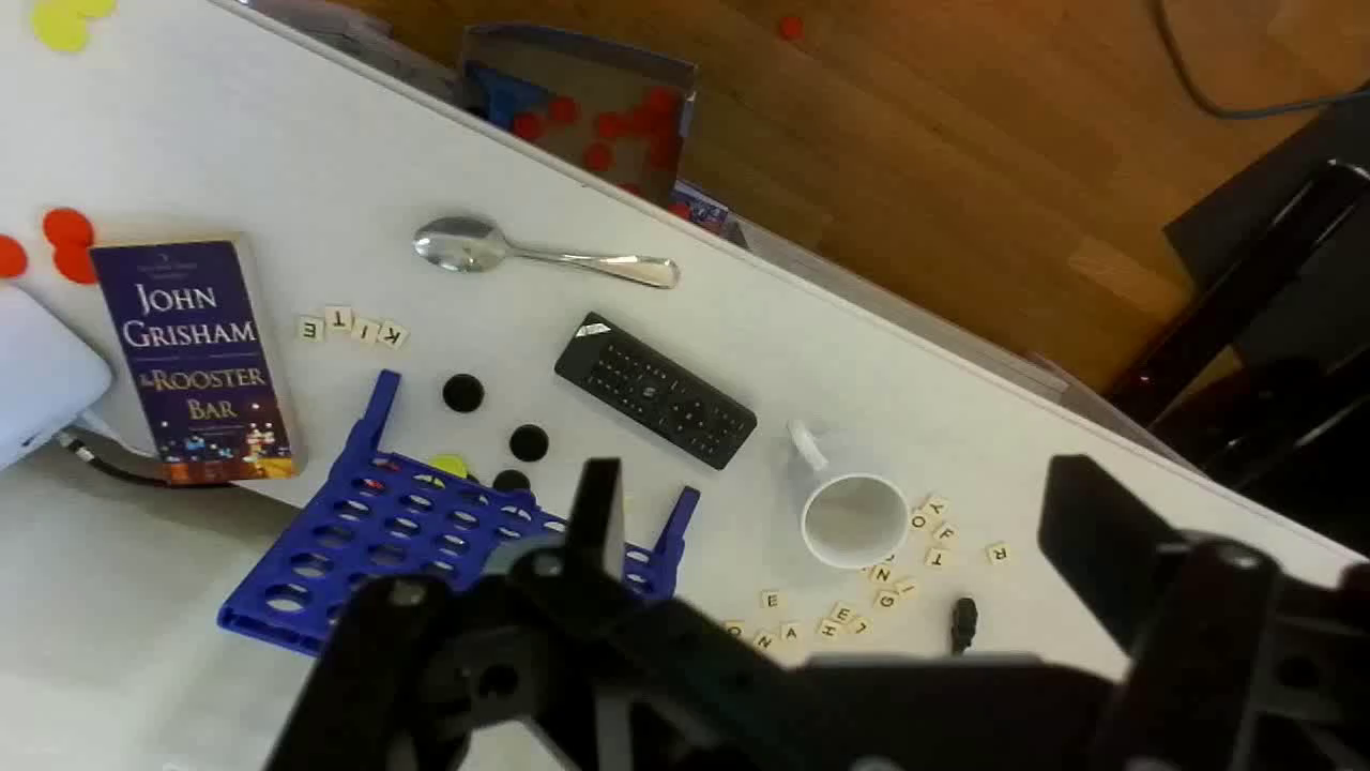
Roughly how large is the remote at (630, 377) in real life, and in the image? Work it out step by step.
True size ~ 16.0 cm
Opposite edges: (571, 340), (740, 446)
Size in the image = sqrt((740 - 571)**2 + (446 - 340)**2) = 199 px
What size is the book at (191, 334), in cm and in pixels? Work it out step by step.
True size ~ 19.1 cm
Opposite edges: (166, 243), (232, 480)
Size in the image = sqrt((232 - 166)**2 + (480 - 243)**2) = 246 px
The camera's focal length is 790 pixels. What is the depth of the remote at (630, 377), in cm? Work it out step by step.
Depth = focal length * true size / size in the image = 790 * 16.0 / 199 = 63.5 cm
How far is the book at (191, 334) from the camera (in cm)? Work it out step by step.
Depth = focal length * true size / size in the image = 790 * 19.1 / 246 = 61.3 cm
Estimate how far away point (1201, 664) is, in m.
0.088
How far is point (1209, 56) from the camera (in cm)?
134.4
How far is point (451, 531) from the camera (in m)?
0.544
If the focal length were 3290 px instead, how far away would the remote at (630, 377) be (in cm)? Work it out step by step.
Depth = focal length * true size / size in the image = 3290 * 16.0 / 199 = 264.5 cm
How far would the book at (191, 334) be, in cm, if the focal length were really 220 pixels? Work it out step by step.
Depth = focal length * true size / size in the image = 220 * 19.1 / 246 = 17.1 cm
